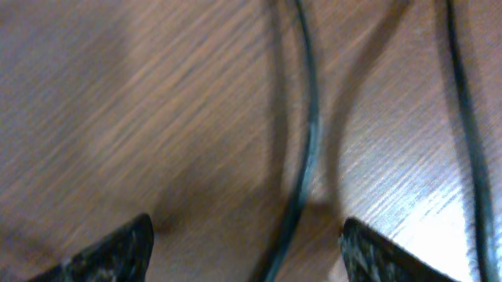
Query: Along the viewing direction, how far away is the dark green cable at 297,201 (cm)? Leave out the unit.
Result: 10.5
